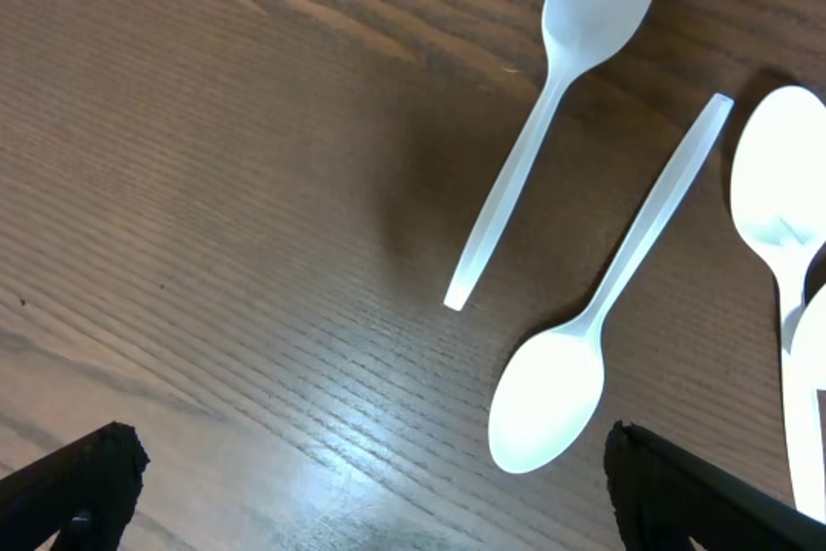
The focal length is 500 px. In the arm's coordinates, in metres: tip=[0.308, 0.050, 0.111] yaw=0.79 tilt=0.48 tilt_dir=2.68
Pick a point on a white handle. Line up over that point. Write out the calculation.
White handle: pixel (675, 181)
Where the gripper would land: (410, 354)
Gap right in the picture ≈ 0.104 m
Gap up in the picture ≈ 0.072 m
Picture right, in the arm's axes = (cos(yaw), sin(yaw)) = (cos(0.79), sin(0.79)) = (0.704, 0.710)
Picture up, in the arm's axes = (-sin(yaw), cos(yaw)) = (-0.710, 0.704)
Move = gap right * picture right + gap up * picture up = 0.104 * (0.704, 0.710) + 0.072 * (-0.710, 0.704) = (0.022, 0.125) m
Goal = tip + move = (0.308, 0.050) + (0.022, 0.125) = (0.330, 0.175) m
Length of the move = sqrt(0.022^2 + 0.125^2) = 0.127 m
Lined up already (within 0.02 m)? 0.127 >= 0.02, so no
